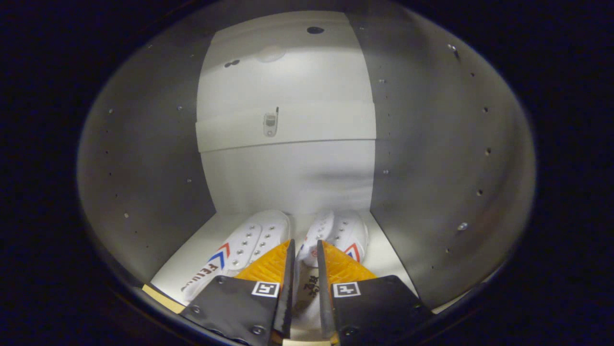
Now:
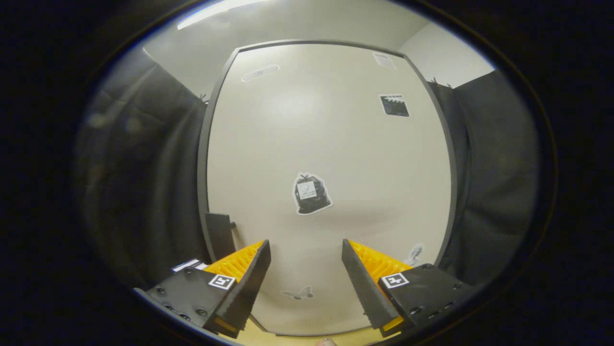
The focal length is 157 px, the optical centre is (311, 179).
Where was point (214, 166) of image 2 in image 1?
moved
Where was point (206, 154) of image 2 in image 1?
moved
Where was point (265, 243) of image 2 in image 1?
moved
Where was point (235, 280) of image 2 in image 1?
on the gripper
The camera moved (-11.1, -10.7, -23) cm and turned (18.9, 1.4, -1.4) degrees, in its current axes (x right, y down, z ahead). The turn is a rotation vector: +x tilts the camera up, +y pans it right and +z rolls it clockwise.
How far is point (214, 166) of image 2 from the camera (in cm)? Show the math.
Match in image 1: it moved, so can't triangulate
Depth by eye ~ 15.7 cm
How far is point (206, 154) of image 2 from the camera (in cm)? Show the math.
Match in image 1: it moved, so can't triangulate
Depth by eye ~ 15.6 cm
